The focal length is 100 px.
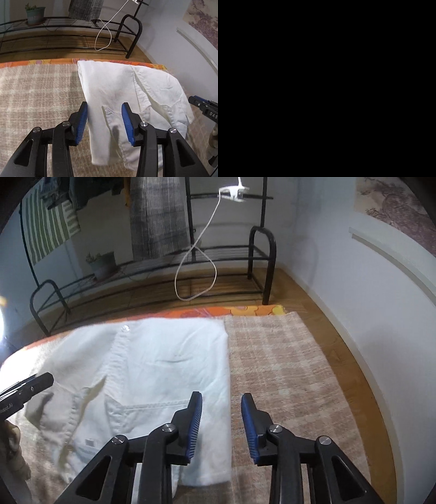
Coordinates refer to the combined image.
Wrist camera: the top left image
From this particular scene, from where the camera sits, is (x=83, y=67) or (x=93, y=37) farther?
(x=93, y=37)

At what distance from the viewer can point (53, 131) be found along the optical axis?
6.7 centimetres

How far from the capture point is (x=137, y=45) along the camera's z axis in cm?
130.1

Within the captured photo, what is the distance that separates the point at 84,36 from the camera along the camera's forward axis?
37.85 inches

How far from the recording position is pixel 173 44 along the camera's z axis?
0.78 metres

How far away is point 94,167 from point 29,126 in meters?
0.12

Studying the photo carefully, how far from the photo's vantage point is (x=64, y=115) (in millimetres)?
148

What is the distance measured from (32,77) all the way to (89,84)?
12.7cm

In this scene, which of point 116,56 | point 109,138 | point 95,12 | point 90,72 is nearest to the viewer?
point 109,138

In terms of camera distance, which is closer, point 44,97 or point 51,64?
point 44,97

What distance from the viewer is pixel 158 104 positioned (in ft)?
0.59

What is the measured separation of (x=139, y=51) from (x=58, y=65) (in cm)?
119.2

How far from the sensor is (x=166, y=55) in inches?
35.33

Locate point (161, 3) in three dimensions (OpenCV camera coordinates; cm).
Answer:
(62.4, -94.4, 73.4)

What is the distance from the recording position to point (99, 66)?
204 mm

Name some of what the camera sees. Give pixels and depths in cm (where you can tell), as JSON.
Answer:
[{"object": "potted plant", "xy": [35, 15], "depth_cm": 41.0}, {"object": "small white button shirt", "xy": [120, 93], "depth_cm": 17.1}, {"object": "beige plaid rug", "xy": [22, 98], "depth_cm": 13.0}, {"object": "black metal rack", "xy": [54, 26], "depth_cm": 54.6}, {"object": "white cable", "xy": [107, 30]}]

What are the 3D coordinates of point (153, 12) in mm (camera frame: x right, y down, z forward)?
(566, -896, 884)

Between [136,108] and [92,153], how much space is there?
0.336ft
